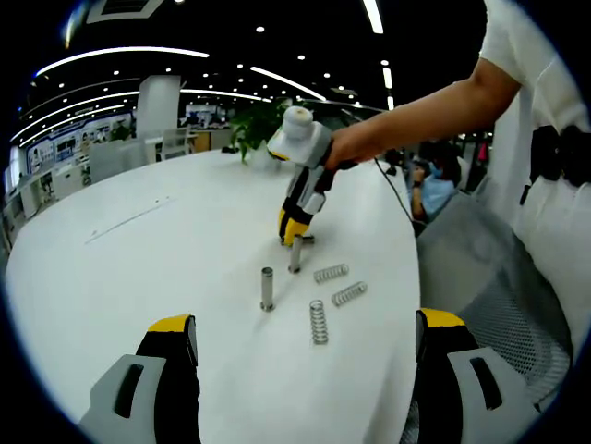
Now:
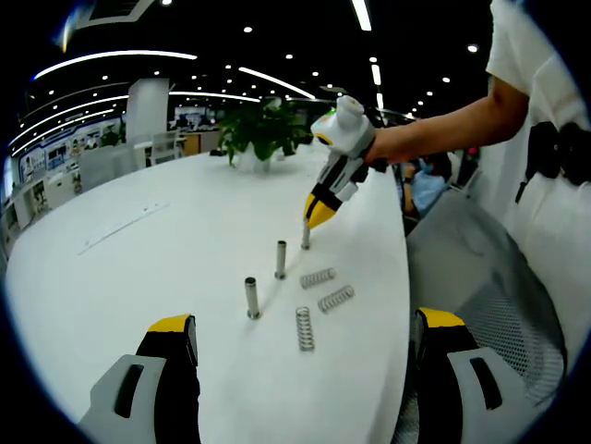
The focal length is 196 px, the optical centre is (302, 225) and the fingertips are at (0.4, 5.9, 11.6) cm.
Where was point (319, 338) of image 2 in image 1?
[332, 332]
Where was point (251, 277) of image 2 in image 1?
[268, 268]
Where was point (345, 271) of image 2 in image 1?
[358, 267]
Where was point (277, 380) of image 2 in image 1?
[289, 373]
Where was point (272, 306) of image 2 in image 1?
[286, 299]
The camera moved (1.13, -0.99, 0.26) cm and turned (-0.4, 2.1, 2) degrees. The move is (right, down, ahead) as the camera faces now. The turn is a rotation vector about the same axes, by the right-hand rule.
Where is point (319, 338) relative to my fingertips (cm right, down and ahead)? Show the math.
In image 1: (332, 332)
Lens distortion: too large to triangulate
Depth by eye ≈ 19.3 cm
Right of the camera ≈ 1.8 cm
Down from the camera ≈ 12.7 cm
From the fingertips = (right, down, depth) - fingertips = (1.8, 12.7, 19.3) - (0.4, 5.9, 11.6) = (1.4, 6.8, 7.7) cm
Between the fingers? no
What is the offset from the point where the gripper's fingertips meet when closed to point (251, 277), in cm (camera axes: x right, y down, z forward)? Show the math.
In image 1: (268, 268)
Lens distortion: too large to triangulate
Depth by eye ≈ 18.8 cm
Right of the camera ≈ -5.2 cm
Down from the camera ≈ 5.3 cm
From the fingertips = (right, down, depth) - fingertips = (-5.2, 5.3, 18.8) - (0.4, 5.9, 11.6) = (-5.6, -0.6, 7.2) cm
Between the fingers? no
